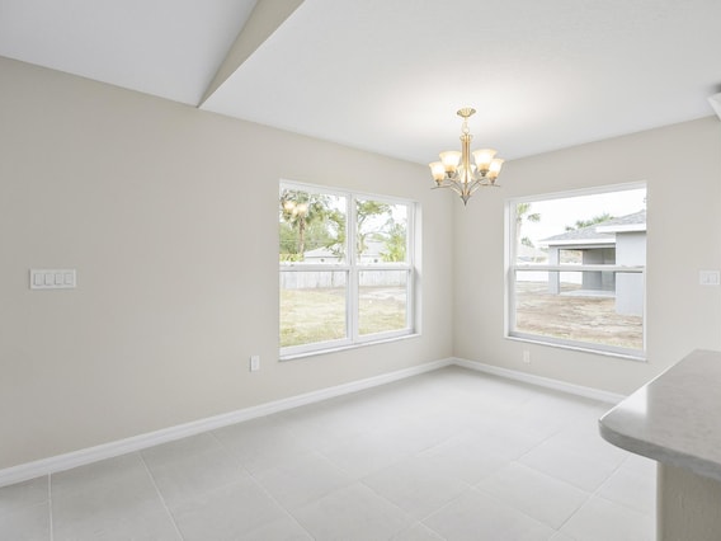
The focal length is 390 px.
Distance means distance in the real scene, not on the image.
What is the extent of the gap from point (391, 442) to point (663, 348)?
2.56m

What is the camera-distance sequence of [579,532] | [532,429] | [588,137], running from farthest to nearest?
[588,137]
[532,429]
[579,532]

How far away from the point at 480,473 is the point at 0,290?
3.09m

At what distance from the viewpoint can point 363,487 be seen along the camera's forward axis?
2.29 meters

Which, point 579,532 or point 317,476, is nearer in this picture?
point 579,532

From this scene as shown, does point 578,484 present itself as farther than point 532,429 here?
No

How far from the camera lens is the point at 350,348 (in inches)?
157

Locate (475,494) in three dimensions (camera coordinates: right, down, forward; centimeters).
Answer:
(65, 126, 222)

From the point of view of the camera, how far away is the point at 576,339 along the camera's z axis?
161 inches

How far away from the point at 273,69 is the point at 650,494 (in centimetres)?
329

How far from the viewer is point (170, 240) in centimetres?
290

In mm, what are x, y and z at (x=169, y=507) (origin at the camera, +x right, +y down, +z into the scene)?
(-1022, 1266, 2094)

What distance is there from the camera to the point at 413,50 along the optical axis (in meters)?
2.20

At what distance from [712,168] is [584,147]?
102 centimetres

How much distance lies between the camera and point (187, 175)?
2964 millimetres

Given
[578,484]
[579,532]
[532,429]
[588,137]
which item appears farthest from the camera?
[588,137]

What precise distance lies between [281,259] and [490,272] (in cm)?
249

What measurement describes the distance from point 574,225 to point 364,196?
2.19 meters

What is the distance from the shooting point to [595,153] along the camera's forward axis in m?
3.79

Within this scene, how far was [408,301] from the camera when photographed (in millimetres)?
4699

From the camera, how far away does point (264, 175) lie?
3383 mm

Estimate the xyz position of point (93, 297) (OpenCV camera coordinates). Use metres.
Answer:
(-1.77, 0.18, 2.59)
